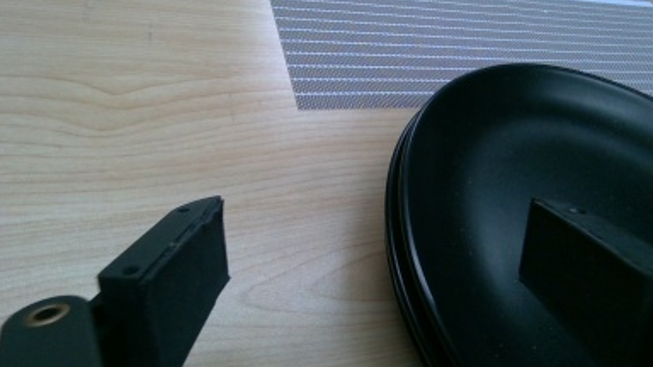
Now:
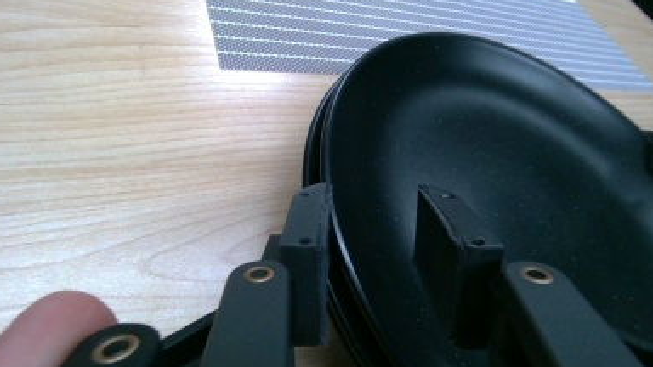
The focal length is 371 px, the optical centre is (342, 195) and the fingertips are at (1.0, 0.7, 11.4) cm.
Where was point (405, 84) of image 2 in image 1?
[476, 117]
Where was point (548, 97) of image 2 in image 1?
[631, 122]
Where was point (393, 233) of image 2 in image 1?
[469, 268]
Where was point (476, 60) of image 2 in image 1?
[548, 88]
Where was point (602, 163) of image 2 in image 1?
out of view
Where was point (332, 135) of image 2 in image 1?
[409, 169]
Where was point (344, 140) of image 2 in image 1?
[421, 177]
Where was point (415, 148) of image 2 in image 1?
[488, 181]
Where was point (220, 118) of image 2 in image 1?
[300, 156]
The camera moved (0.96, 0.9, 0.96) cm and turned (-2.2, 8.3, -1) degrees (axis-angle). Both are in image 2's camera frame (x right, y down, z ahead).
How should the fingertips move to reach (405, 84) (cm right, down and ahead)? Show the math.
Same point in image 1: (476, 117)
Lens distortion: small
Corrected for the turn = (476, 117) rotated by (2.2, -8.3, 1) degrees = (420, 107)
Shift in y = 107 - 84 = 23 px
Pixels from centre = 107 - 195 = -88 px
Depth = (focal length * move down - pixels from centre * move ahead) / shift = (371 * 0.9 - (-88) * 0.96) / 23 = (333.9 - (-84.48)) / 23 = 418.38 / 23 = 18.2 cm
Right of the camera = (x - centre x) * depth / focal length = (405 - 342) * 18.2 / 371 = 3.1 cm
Down from the camera = (y - centre y) * depth / focal length = (84 - 195) * 18.2 / 371 = -5.4 cm
From the fingertips = (right, down, depth) - fingertips = (3.1, -5.4, 18.2) - (1.0, 0.7, 11.4) = (2.1, -6.1, 6.8) cm
Between the fingers? no
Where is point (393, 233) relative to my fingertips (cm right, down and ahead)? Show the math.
Same point in image 1: (469, 268)
Lens distortion: small
Corrected for the turn = (469, 268) rotated by (2.2, -8.3, 1) degrees = (410, 253)
Shift in y = 253 - 233 = 20 px
Pixels from centre = 253 - 195 = 58 px
Depth = (focal length * move down - pixels from centre * move ahead) / shift = (371 * 0.9 - 58 * 0.96) / 20 = (333.9 - 55.68) / 20 = 278.22 / 20 = 13.9 cm
Right of the camera = (x - centre x) * depth / focal length = (393 - 342) * 13.9 / 371 = 1.9 cm
Down from the camera = (y - centre y) * depth / focal length = (233 - 195) * 13.9 / 371 = 1.4 cm
From the fingertips = (right, down, depth) - fingertips = (1.9, 1.4, 13.9) - (1.0, 0.7, 11.4) = (0.9, 0.7, 2.5) cm
Between the fingers? no
